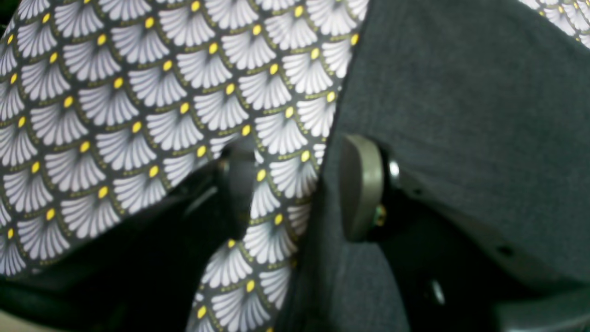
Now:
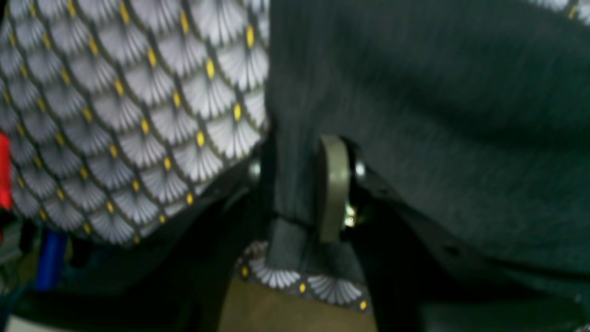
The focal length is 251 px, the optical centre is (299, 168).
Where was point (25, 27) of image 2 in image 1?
out of view
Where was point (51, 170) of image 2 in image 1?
out of view
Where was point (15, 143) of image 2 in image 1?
out of view
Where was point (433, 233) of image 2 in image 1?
on the gripper
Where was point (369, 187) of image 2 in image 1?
on the gripper
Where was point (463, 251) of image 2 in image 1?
on the gripper
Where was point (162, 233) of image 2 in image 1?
on the gripper
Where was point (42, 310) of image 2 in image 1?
on the gripper
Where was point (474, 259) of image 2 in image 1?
on the gripper
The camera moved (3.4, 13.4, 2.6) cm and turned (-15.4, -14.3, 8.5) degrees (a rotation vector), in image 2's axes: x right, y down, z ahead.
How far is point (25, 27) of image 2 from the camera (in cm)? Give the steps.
In image 1: out of view, so can't triangulate
Depth by eye ≈ 15.4 cm
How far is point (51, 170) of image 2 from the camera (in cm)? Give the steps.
In image 1: out of view, so can't triangulate
Depth by eye ≈ 17.3 cm
